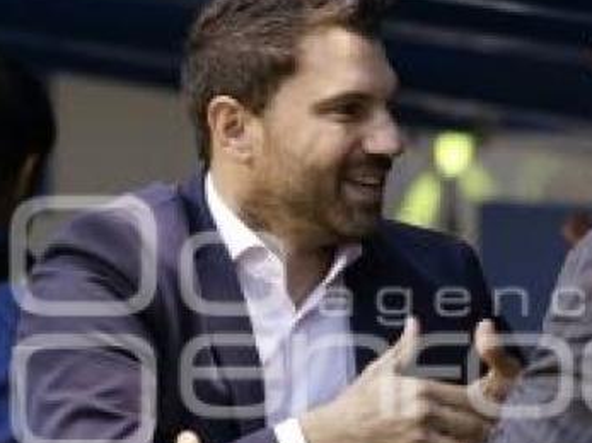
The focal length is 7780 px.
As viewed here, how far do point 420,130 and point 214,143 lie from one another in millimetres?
10173

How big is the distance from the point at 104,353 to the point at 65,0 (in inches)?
313

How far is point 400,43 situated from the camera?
53.6ft

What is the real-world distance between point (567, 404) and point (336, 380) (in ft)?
4.27

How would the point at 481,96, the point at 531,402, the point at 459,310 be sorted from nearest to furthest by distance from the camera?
the point at 531,402
the point at 459,310
the point at 481,96

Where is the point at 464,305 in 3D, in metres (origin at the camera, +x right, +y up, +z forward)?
(0.21, -0.10, 9.55)

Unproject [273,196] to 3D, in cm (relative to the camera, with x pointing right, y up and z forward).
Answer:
(-3, 3, 922)

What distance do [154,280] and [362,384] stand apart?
0.66 meters

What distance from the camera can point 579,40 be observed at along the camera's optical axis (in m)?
15.1

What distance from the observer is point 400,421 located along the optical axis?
8383mm

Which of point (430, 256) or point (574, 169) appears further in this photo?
point (574, 169)

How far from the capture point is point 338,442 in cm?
850

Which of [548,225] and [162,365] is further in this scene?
[548,225]

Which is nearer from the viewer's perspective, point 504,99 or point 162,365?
point 162,365

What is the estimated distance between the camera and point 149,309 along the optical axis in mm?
9039

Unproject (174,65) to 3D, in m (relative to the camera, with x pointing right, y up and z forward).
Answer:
(-0.28, 0.36, 18.18)

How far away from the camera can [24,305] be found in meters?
9.22

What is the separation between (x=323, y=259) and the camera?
30.8ft

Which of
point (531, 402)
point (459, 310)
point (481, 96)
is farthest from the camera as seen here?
point (481, 96)

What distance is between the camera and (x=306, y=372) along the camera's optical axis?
9.26 meters

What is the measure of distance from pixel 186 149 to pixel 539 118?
0.85 metres

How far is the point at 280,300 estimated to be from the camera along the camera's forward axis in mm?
9291

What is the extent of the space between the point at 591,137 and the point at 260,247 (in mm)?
9413
